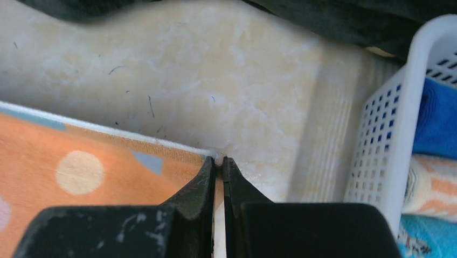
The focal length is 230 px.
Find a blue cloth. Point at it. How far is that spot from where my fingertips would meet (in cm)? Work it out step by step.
Where the fingertips would meet: at (222, 162), depth ≈ 14.9 cm
Blue cloth: at (435, 138), depth ≈ 19.4 cm
Forward = object depth - fingertip depth = 19.4 - 14.9 = 4.5 cm
Right of the fingertips ≈ 17.9 cm
Down from the fingertips ≈ -1.4 cm
Straight-line distance = √(forward² + right² + down²) = √(4.5² + 17.9² + (-1.4)²) = 18.5 cm
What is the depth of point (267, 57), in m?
0.27
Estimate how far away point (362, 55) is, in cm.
27.8
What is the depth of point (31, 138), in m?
0.22
